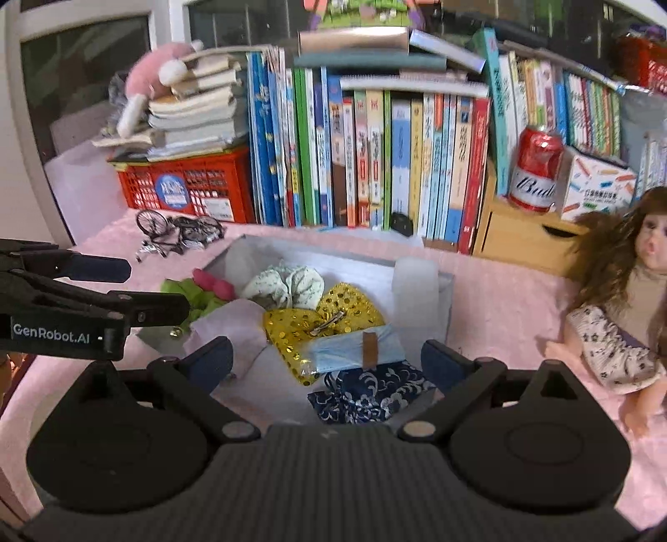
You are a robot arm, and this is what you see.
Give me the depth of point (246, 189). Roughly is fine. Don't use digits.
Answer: Twenty inches.
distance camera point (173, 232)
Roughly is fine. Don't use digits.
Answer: Twenty-one inches.
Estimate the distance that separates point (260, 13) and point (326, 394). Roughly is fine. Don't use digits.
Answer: Thirty-three inches.
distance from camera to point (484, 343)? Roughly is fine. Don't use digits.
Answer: Twelve inches.
